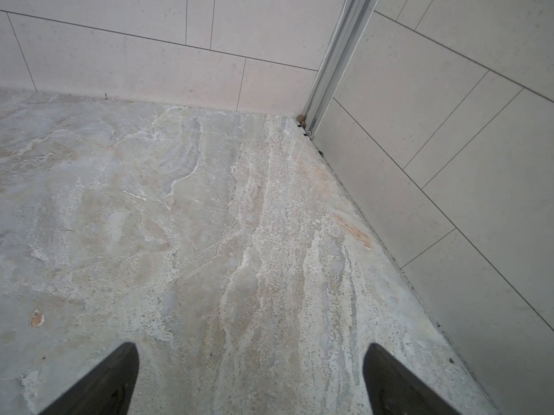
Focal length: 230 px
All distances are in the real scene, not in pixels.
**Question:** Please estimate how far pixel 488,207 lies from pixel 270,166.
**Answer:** 248 millimetres

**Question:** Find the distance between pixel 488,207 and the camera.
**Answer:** 281 millimetres

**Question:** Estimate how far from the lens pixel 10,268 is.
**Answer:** 150 millimetres

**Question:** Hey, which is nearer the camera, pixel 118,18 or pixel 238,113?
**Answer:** Pixel 118,18

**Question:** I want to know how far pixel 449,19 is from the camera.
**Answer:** 311 millimetres

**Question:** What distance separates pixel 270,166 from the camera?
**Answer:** 347 millimetres

